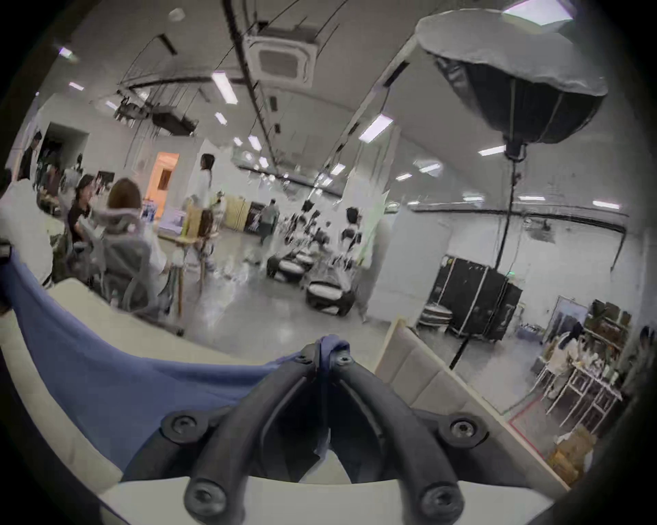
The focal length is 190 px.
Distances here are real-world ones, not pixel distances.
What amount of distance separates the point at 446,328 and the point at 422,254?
5.636 ft

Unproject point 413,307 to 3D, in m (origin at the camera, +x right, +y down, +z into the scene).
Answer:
(1.340, 0.707, 2.848)

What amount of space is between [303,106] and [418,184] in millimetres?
4827

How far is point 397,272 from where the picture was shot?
2749 millimetres

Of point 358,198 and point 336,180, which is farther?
point 336,180

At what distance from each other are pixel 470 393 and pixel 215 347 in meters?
1.71

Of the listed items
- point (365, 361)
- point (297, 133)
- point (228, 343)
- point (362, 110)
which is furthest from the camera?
point (297, 133)

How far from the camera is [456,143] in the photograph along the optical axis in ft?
13.87

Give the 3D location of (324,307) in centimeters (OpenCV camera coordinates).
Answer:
(-5.0, 61.8, 267.2)

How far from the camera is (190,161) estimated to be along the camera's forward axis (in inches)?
188.47

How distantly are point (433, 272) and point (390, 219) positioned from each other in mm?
1086

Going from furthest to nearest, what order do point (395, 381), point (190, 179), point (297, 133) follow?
point (297, 133), point (190, 179), point (395, 381)

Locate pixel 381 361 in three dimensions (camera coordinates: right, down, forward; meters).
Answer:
(0.251, 0.466, 0.824)

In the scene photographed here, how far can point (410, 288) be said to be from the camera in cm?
279.6

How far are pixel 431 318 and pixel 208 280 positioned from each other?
3687 mm

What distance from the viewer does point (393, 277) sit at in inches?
108.60

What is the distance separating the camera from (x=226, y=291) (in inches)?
92.97

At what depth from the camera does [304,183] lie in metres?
6.87

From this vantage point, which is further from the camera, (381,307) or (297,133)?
(297,133)

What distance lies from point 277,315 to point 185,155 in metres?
6.37

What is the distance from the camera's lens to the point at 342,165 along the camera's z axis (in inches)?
255.66

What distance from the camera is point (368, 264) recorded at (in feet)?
10.61

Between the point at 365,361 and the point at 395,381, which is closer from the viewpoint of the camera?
the point at 395,381
